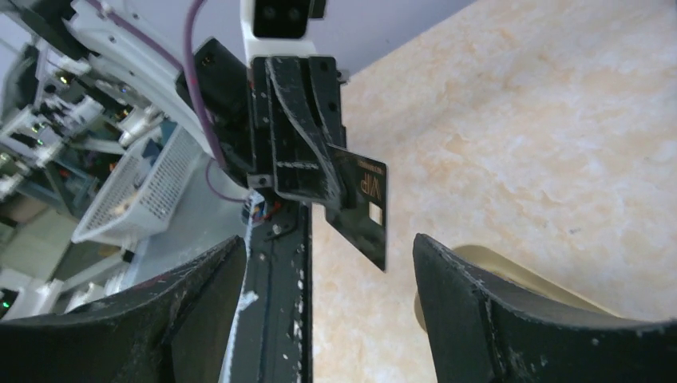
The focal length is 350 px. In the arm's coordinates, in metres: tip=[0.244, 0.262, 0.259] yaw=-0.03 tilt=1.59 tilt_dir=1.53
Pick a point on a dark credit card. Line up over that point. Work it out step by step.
Dark credit card: at (358, 221)
Going straight down, the gripper lands at: (474, 373)
Offset right in the picture ~ -0.001 m
Offset up in the picture ~ 0.032 m
Picture right, in the arm's axes = (cos(yaw), sin(yaw)) = (cos(-0.03), sin(-0.03)) = (1.000, -0.030)
Picture up, in the arm's axes = (-sin(yaw), cos(yaw)) = (0.030, 1.000)
Move = offset right * picture right + offset up * picture up = -0.001 * (1.000, -0.030) + 0.032 * (0.030, 1.000) = (0.000, 0.032) m
New position = tip + move = (0.244, 0.262) + (0.000, 0.032) = (0.244, 0.294) m
Distance to move = sqrt(0.000**2 + 0.032**2) = 0.032 m
Lined up before the move (within 0.02 m)? 0.032 >= 0.02, so no
